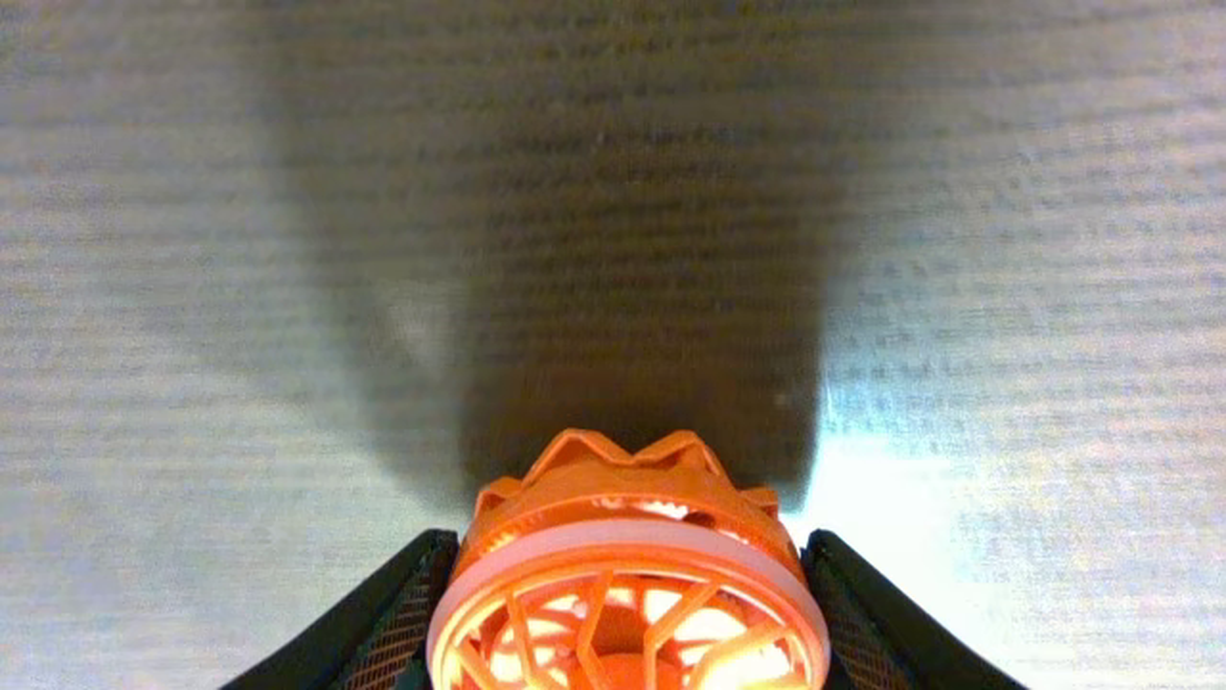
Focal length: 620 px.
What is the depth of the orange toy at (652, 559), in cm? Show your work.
Real span ≈ 4.2 cm
Edges: (456, 559), (797, 559)
Span in the image = 797 - 456 = 341 px
Distance = focal length * real span / span in the image = 620 * 4.2 / 341 = 7.6 cm
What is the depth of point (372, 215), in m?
0.077
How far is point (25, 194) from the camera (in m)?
0.076
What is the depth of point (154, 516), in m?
0.106
